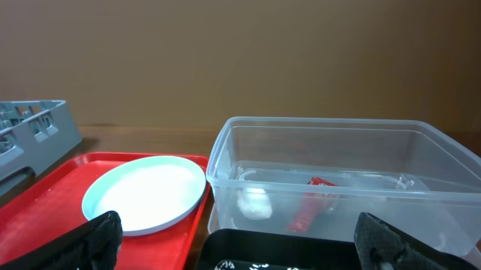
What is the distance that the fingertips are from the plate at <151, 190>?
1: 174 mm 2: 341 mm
2
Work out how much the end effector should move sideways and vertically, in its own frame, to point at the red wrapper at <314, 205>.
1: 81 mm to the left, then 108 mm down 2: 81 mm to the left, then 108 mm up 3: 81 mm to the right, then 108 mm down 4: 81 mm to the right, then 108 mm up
3
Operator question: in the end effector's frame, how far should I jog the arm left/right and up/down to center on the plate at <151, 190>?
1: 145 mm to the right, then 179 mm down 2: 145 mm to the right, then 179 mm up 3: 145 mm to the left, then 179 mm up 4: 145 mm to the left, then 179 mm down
4
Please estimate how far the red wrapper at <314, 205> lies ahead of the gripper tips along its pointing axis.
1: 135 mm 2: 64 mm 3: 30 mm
1
